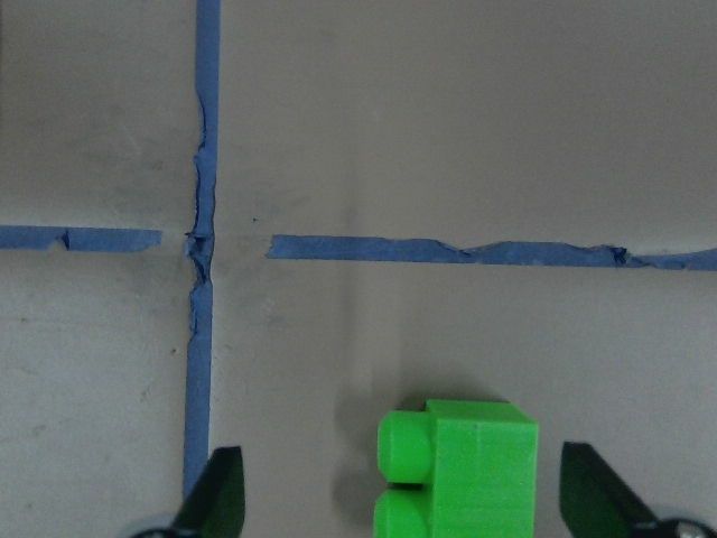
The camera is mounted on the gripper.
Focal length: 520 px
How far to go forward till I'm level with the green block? The green block: 0.028 meters.
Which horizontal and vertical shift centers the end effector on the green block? Shift 0.023 meters to the right and 0.015 meters down.
